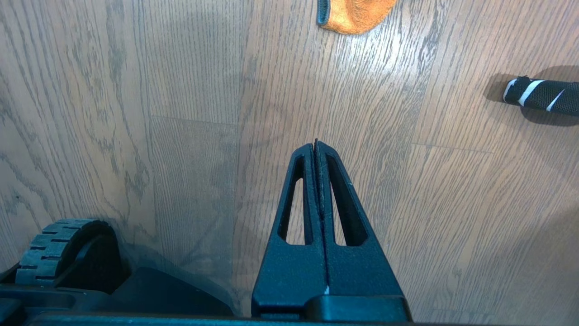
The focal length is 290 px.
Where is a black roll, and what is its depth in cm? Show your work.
Position in the image: (540, 95)
Edges: (540, 110), (544, 79)
Apparent size = sqrt((544 - 540)^2 + (110 - 79)^2) = 31 px
Physical size: about 3.6 cm
Distance from the camera = focal length * physical size / apparent size = 290 * 3.6 / 31 = 33.7 cm
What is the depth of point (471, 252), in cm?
50.4
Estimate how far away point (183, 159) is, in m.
0.444
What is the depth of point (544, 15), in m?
0.369
